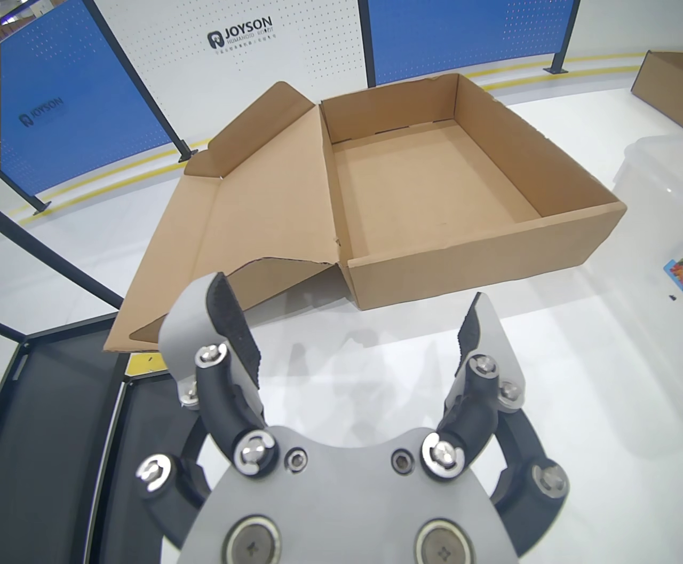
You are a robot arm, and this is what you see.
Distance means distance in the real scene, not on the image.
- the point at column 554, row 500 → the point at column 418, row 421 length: 126 mm.
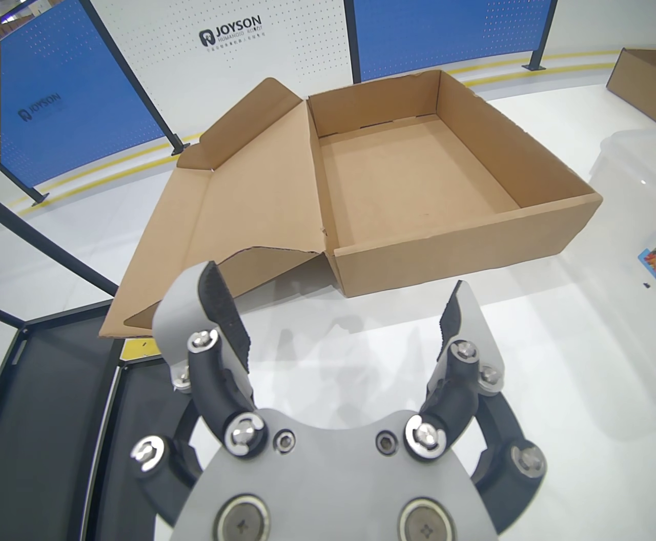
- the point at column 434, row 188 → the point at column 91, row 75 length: 2144 mm.
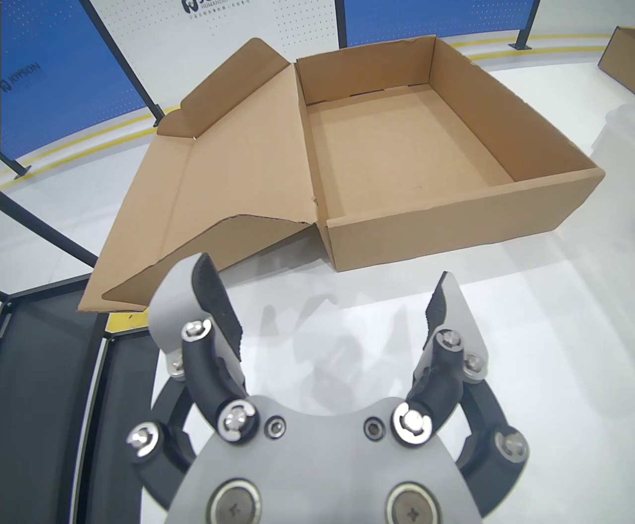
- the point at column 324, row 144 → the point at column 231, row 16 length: 1809 mm.
